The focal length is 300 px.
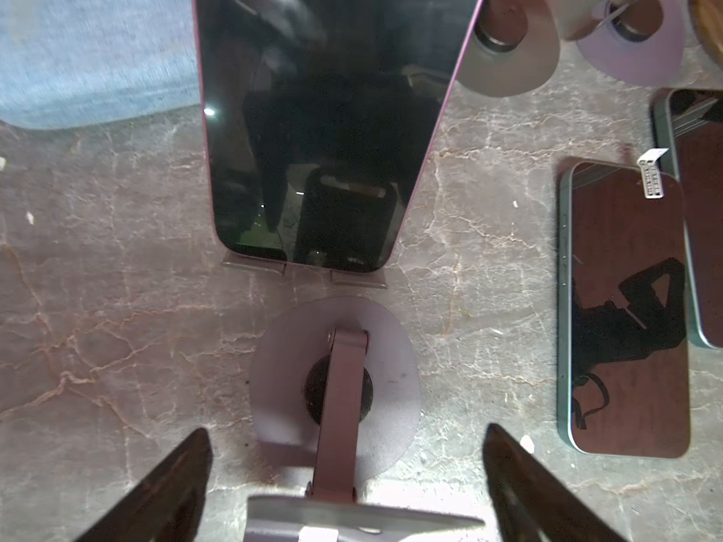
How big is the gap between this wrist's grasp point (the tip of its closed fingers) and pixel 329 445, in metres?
0.03

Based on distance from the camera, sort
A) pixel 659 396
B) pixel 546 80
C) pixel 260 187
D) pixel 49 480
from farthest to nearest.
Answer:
pixel 546 80, pixel 659 396, pixel 49 480, pixel 260 187

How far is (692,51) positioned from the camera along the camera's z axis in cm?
21.5

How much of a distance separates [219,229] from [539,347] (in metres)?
0.17

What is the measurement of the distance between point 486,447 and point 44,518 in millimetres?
182

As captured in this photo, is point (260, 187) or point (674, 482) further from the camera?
point (674, 482)

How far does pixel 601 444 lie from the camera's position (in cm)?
16.3

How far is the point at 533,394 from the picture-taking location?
0.17 meters

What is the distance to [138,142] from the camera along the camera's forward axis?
14.8 centimetres

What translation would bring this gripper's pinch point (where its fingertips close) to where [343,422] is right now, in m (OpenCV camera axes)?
(-0.002, 0.007, 0.030)

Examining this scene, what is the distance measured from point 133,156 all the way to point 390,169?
133 millimetres

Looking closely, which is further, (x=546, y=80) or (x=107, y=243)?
(x=546, y=80)

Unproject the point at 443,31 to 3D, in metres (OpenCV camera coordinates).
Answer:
(0.021, -0.058, 0.080)

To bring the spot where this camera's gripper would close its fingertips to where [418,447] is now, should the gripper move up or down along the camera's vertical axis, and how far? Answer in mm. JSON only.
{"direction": "down", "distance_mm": 32}

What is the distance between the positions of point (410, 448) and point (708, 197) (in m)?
0.23

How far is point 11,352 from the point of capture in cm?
12.8

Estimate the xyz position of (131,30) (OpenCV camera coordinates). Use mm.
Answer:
(-99, -97, 126)

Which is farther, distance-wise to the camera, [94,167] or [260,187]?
[94,167]

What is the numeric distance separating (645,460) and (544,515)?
16.4 centimetres

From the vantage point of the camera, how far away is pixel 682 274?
0.18 meters

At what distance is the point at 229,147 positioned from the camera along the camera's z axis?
0.311 feet

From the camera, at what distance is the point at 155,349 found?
0.14 metres

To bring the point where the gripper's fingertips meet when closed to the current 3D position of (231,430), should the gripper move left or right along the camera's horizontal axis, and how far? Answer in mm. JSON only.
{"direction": "left", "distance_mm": 56}

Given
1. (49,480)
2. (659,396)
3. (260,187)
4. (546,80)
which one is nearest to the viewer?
(260,187)

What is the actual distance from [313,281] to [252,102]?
0.09m

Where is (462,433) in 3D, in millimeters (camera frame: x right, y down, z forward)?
(51, 77, 158)

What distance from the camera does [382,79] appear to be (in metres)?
0.09
